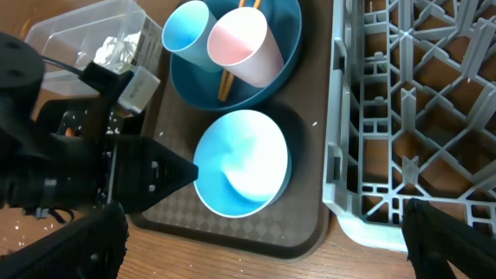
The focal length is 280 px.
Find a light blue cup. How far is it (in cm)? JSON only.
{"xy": [190, 22], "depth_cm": 38.7}
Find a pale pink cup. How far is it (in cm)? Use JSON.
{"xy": [242, 48], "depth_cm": 35.5}
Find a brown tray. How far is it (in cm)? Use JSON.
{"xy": [279, 234], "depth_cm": 31.0}
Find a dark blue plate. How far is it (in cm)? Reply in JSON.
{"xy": [196, 83], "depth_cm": 41.4}
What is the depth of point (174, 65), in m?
0.407
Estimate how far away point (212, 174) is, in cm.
34.4
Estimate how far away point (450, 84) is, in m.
0.268
